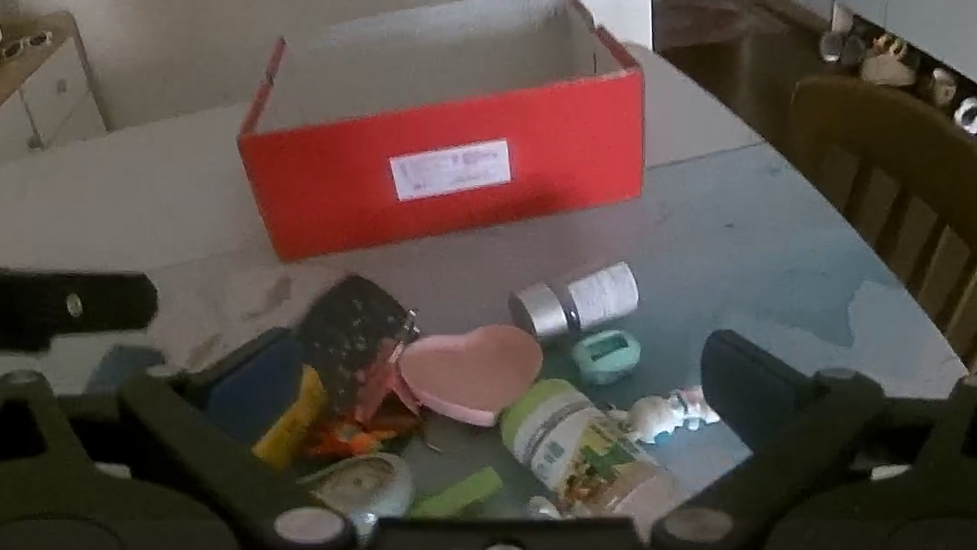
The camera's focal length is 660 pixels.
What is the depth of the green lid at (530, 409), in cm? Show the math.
Physical size: about 3.9 cm
Opposite edges: (501, 432), (568, 381)
Size in the image = sqrt((568 - 501)^2 + (432 - 381)^2) = 84 px
Depth = focal length * physical size / size in the image = 660 * 3.9 / 84 = 30.6 cm
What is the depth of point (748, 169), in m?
0.495
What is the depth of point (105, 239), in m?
0.510
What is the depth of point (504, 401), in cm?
30.7
